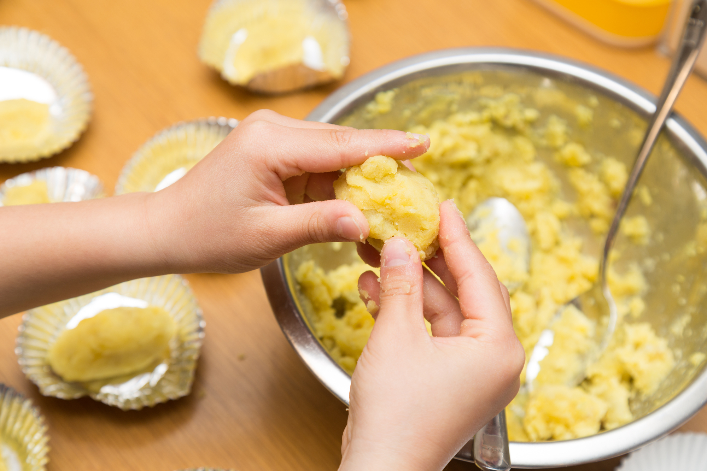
Tell me how wide the ball of mashed potato dough is.
Answer: Edge to edge, the ball of mashed potato dough spans 46mm.
Need to know how long the shaped potato portion near (112, 343) is before moving on.
Answer: In real life, the shaped potato portion near (112, 343) is about 62mm long.
I want to know how far the fluted foil cupcake liner near (127, 386) is from the camera.
Answer: The distance from the camera to the fluted foil cupcake liner near (127, 386) is 339mm.
How much jaw opening does the shaped potato portion near (112, 343) require?
Answer: The physical width of the shaped potato portion near (112, 343) comes out to 31mm.
How long is the fluted foil cupcake liner near (127, 386) from one end to the other?
Answer: The longest measurement of the fluted foil cupcake liner near (127, 386) is around 87mm.
Do you think the shaped potato portion near (112, 343) or the ball of mashed potato dough is closer to the camera?
Answer: Of the shaped potato portion near (112, 343) and the ball of mashed potato dough, nearest the camera position is the ball of mashed potato dough.
